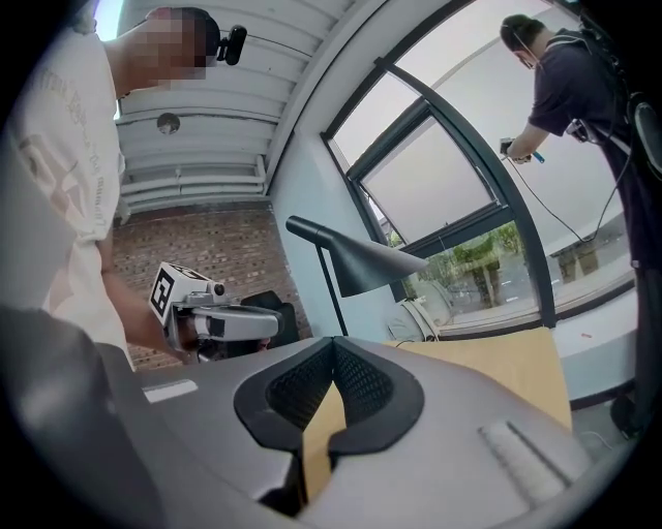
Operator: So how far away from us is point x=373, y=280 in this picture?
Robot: 21.7 cm
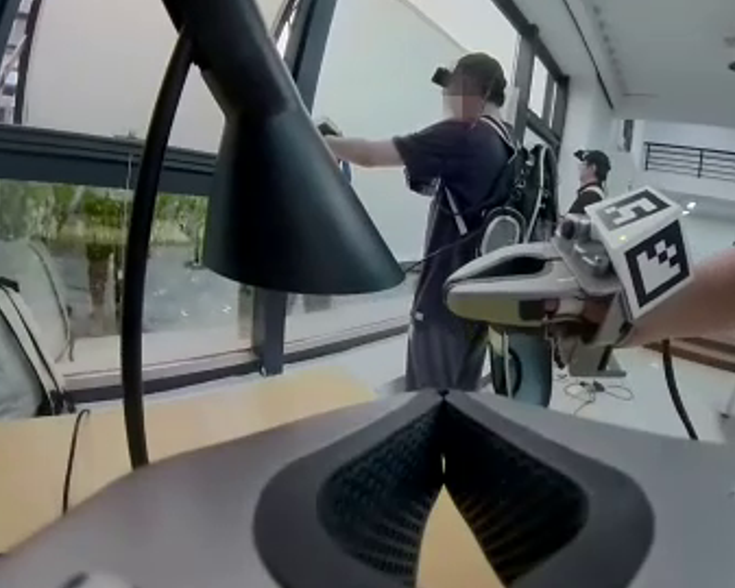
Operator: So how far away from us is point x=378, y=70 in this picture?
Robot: 120.9 cm
